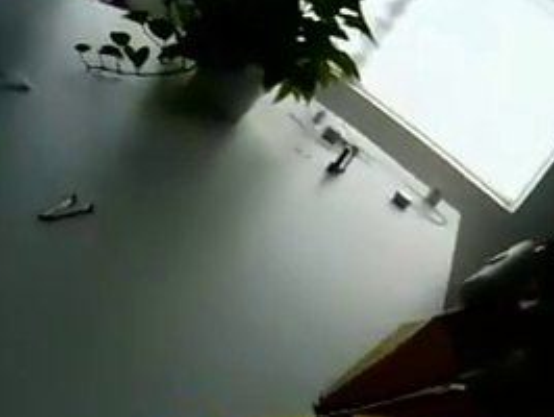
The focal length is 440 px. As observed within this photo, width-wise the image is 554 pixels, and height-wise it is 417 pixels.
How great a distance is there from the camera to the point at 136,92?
67.9cm

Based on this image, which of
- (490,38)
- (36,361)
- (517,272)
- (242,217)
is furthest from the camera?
(490,38)

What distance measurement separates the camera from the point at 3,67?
46.9cm

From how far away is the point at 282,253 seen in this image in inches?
20.53

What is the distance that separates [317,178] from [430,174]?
155.1 centimetres

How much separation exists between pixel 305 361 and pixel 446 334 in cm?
26.1

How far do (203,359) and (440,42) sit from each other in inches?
91.42

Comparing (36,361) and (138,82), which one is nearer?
(36,361)

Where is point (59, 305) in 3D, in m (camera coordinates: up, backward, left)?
(-0.063, -0.265, 0.147)

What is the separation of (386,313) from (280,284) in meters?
0.172

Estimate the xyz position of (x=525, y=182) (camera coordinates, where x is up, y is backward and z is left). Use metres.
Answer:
(0.146, -2.032, -1.287)

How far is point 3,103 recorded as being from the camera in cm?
41.0

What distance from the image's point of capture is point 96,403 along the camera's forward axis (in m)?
0.222

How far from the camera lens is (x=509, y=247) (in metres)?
2.086

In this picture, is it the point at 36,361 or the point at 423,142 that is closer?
the point at 36,361

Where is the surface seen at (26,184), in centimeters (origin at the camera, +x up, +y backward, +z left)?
(2.2, -33.8, 21.9)

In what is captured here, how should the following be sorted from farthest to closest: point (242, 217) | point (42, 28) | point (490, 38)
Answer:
point (490, 38), point (42, 28), point (242, 217)

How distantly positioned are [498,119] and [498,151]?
167mm

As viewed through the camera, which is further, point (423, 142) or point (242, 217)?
point (423, 142)

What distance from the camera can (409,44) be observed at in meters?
2.249

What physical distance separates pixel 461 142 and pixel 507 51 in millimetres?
576

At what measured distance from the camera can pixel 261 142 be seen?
86.3 centimetres

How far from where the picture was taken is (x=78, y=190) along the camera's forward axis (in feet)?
1.245
